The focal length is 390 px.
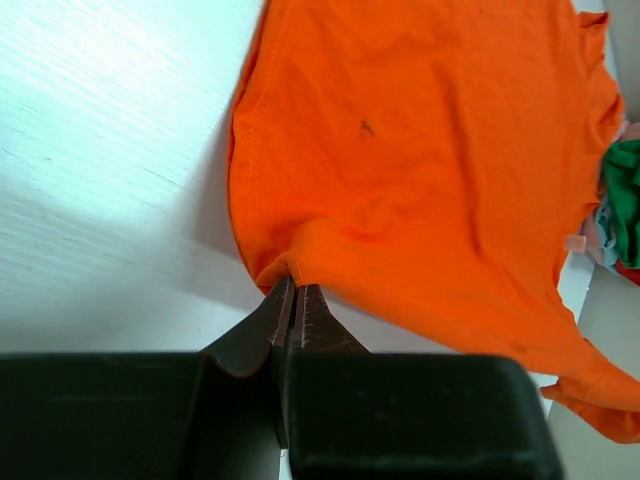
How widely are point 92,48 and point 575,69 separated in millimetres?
501

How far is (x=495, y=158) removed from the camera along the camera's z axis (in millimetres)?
371

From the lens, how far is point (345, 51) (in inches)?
9.46

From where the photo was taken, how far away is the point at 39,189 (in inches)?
6.11

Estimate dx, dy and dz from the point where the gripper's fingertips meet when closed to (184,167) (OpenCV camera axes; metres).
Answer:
(-0.057, -0.054, 0.042)

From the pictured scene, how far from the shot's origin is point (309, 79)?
227 millimetres

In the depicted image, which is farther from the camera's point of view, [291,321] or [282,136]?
[282,136]

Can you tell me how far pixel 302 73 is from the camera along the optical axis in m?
0.224

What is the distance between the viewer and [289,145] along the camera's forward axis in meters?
0.228

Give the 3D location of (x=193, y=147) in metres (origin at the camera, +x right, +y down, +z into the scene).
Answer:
(-0.059, -0.047, 0.193)

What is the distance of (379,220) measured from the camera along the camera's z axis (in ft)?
0.905

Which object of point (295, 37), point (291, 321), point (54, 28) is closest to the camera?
point (291, 321)

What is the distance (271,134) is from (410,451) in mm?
208

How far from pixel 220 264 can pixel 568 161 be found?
498mm

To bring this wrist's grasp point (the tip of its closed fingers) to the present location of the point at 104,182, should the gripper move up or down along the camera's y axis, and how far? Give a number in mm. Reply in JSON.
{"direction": "up", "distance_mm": 43}

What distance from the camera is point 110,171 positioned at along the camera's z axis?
171 mm

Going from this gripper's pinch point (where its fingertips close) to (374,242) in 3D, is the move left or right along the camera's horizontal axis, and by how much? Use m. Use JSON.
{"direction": "right", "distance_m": 0.049}

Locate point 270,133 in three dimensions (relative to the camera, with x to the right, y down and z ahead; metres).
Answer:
(-0.023, -0.061, 0.219)

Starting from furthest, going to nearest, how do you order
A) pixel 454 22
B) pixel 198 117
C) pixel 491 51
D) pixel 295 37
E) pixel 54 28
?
1. pixel 491 51
2. pixel 454 22
3. pixel 295 37
4. pixel 198 117
5. pixel 54 28

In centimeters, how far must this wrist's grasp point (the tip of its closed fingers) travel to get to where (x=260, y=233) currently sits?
7.7

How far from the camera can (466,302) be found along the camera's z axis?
34.3cm

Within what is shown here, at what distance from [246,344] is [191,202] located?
13.0 cm

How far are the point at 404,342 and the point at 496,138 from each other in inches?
8.25

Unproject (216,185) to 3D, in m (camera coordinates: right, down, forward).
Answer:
(-0.050, -0.030, 0.205)

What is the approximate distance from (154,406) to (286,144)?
0.684 feet

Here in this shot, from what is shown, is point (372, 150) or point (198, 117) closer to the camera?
point (198, 117)
